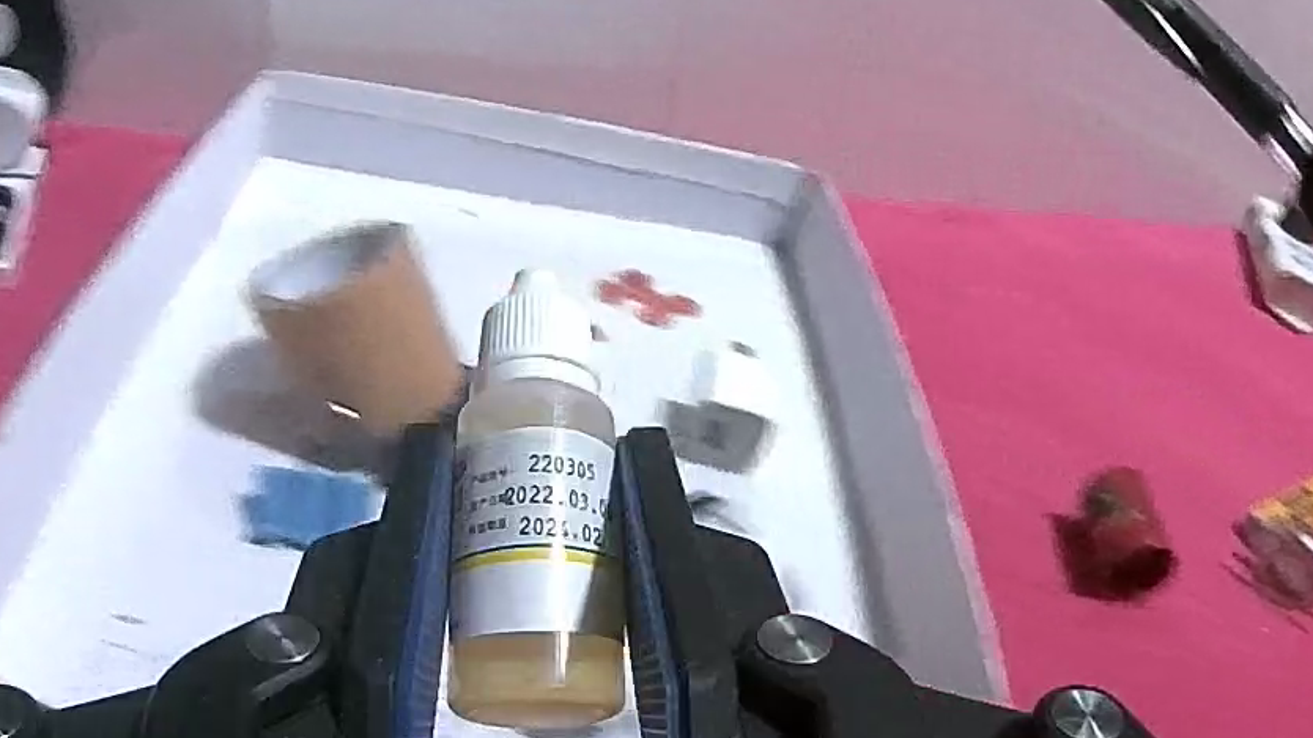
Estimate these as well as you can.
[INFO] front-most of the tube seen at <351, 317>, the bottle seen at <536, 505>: The bottle
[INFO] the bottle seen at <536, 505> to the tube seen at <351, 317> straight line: 161 mm
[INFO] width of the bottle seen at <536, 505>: 18 mm
